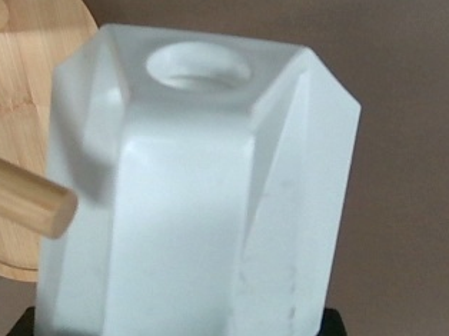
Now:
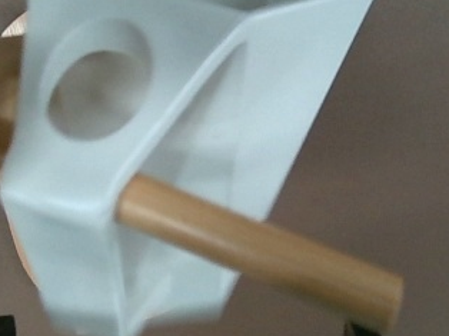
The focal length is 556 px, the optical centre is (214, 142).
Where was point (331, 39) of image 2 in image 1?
moved
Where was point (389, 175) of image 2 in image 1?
hidden
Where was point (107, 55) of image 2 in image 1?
moved
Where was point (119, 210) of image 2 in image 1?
moved
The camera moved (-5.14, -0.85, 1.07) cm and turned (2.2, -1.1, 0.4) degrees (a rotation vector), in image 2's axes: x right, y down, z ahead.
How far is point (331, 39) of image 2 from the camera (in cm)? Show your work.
Same point in image 1: it moved, so can't triangulate
Depth by eye ≈ 12.8 cm
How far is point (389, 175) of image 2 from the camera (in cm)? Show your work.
Same point in image 1: hidden, so can't triangulate
Depth by eye ≈ 39.2 cm
